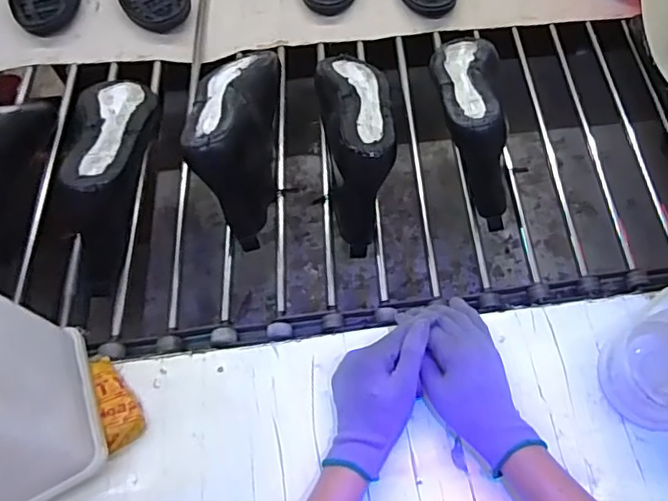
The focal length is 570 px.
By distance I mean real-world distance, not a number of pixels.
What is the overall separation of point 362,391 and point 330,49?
52.3 centimetres

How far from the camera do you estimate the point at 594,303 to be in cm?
57.4

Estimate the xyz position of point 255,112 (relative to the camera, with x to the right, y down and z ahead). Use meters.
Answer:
(-0.086, -0.163, 0.670)

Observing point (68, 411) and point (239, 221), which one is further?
point (239, 221)

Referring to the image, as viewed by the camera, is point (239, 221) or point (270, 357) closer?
point (270, 357)

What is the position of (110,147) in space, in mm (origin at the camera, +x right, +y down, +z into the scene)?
(-237, -116, 654)

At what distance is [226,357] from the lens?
23.33 inches

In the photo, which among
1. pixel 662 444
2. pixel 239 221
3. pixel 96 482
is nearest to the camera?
pixel 662 444

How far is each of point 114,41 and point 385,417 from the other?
68.5 cm

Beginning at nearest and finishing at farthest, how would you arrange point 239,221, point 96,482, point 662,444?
point 662,444
point 96,482
point 239,221

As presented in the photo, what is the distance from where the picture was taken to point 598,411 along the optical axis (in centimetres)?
52.9

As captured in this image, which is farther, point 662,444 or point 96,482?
point 96,482

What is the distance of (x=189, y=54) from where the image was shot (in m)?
0.834

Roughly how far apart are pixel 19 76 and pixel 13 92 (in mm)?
33

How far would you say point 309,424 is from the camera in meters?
0.560

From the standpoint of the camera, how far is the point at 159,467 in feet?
1.839

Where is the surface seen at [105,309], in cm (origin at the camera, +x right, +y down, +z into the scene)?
(-23.7, 5.9, 65.9)

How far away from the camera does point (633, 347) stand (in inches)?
20.49

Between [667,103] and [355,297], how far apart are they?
51.2 cm

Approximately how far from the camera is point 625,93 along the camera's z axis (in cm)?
73.2

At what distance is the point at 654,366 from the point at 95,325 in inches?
22.07

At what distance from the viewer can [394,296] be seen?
2.674ft

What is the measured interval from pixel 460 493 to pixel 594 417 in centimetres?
14.6
